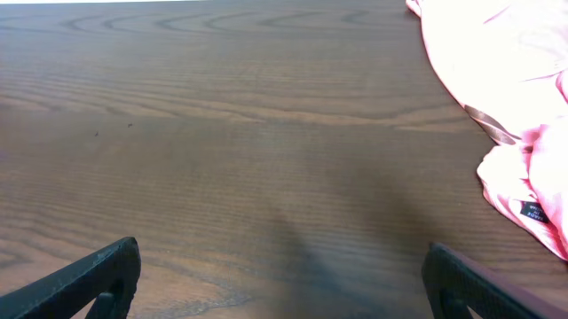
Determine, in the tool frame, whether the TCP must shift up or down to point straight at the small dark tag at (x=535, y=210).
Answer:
down
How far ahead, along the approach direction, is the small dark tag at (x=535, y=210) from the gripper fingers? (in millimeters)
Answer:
112
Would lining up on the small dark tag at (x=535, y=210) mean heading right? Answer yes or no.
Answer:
Yes.
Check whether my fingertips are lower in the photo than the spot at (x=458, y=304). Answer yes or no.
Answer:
No.
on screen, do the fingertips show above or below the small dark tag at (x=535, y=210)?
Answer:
Below.
